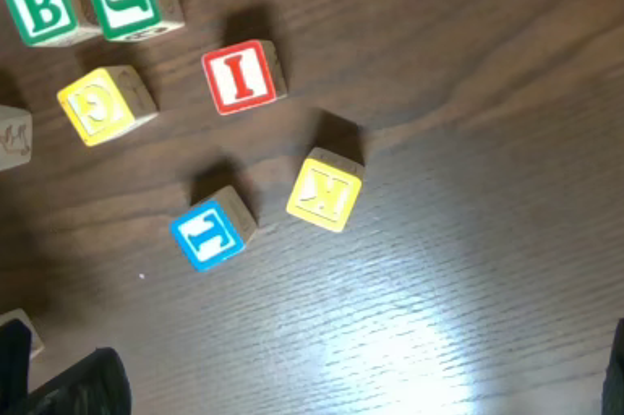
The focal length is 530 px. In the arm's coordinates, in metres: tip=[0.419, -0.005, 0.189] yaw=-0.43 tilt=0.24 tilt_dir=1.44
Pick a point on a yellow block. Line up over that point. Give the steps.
Yellow block: at (329, 182)
Where the gripper would land: (379, 178)
Error right in the picture ≈ -0.024 m
Error up in the picture ≈ 0.003 m
Picture right, in the arm's axes = (cos(yaw), sin(yaw)) = (cos(-0.43), sin(-0.43)) = (0.909, -0.417)
Picture up, in the arm's axes = (-sin(yaw), cos(yaw)) = (0.417, 0.909)
Move = error right · picture right + error up · picture up = -0.024 · (0.909, -0.417) + 0.003 · (0.417, 0.909) = (-0.021, 0.013) m
New position = tip + move = (0.419, -0.005) + (-0.021, 0.013) = (0.398, 0.008) m
Length of the move = √((-0.021)² + 0.013²) = 0.025 m
Lined up before the move (within 0.02 m)? 0.025 ≥ 0.02, so no
